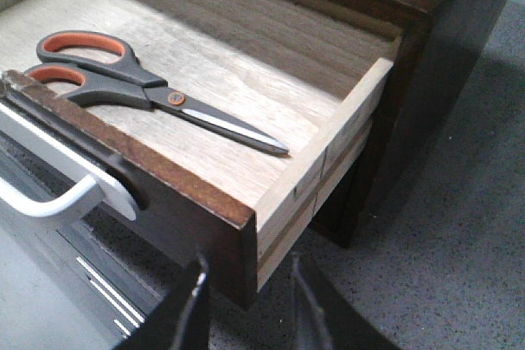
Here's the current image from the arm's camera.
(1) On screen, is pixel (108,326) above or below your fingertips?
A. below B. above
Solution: A.
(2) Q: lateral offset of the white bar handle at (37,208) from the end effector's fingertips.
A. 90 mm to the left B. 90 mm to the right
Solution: A.
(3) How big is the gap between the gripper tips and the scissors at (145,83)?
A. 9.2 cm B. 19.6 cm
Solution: B.
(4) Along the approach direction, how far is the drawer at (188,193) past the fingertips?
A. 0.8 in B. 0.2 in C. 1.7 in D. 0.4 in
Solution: C.
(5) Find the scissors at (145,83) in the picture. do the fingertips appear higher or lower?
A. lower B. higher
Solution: A.
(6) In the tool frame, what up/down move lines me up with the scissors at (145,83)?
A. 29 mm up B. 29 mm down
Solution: A.
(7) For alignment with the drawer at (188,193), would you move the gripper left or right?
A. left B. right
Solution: A.
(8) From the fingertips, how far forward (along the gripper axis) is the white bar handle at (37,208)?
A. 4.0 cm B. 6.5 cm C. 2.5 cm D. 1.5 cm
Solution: B.
